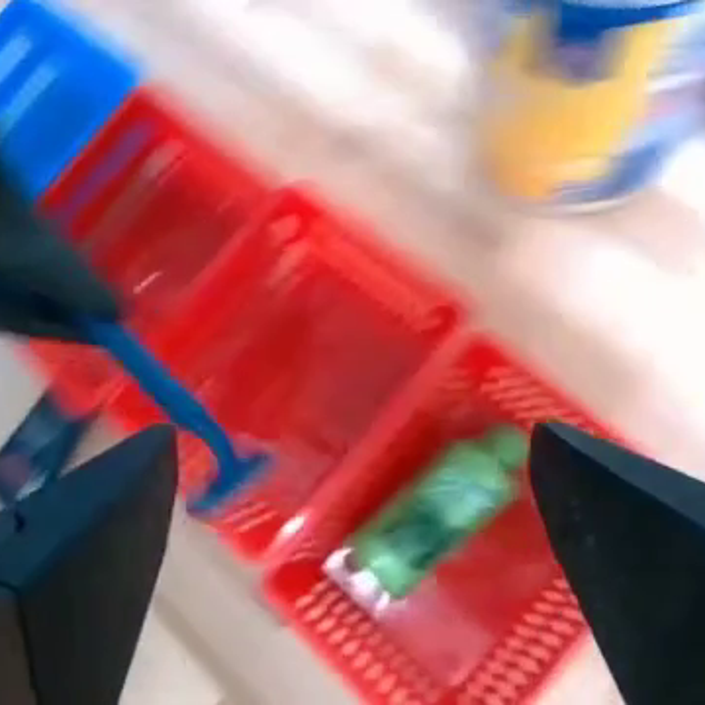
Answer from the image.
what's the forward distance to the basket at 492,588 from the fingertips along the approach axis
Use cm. 15.6
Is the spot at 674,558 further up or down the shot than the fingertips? down
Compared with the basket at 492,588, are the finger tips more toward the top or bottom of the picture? top
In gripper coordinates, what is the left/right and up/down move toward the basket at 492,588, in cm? right 8.0, down 16.3
